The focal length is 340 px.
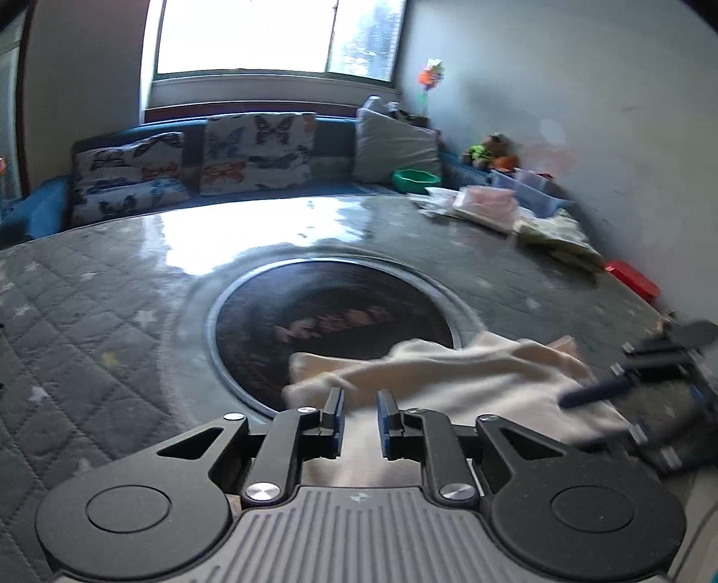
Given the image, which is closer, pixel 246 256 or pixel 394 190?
pixel 246 256

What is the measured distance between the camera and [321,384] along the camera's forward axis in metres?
0.20

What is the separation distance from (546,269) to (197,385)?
1.739ft

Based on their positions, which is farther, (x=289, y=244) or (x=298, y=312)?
(x=289, y=244)

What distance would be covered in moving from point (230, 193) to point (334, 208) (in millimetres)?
1242

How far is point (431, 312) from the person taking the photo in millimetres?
344

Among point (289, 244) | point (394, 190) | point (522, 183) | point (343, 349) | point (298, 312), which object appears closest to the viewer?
point (343, 349)

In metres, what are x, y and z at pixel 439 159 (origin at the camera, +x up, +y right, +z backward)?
(1.070, 0.535, -2.090)

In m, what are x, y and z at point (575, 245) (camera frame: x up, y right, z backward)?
(0.129, 0.403, -0.529)

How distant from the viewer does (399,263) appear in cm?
42.1

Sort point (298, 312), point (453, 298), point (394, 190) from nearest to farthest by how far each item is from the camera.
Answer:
point (298, 312) → point (453, 298) → point (394, 190)

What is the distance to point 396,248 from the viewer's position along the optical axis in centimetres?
45.3

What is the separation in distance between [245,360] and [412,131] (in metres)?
2.13

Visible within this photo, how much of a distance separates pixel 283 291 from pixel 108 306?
0.19m

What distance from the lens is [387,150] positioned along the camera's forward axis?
6.119 ft

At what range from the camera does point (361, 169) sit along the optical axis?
1876 mm

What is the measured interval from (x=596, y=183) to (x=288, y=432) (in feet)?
6.38

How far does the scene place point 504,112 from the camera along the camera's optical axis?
5.689 feet

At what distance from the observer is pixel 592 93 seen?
1.17 metres

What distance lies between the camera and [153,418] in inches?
7.27

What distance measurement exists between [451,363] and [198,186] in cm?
169.4

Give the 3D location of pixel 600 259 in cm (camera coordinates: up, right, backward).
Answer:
(10.5, 46.0, -51.8)

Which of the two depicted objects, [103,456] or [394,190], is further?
[394,190]
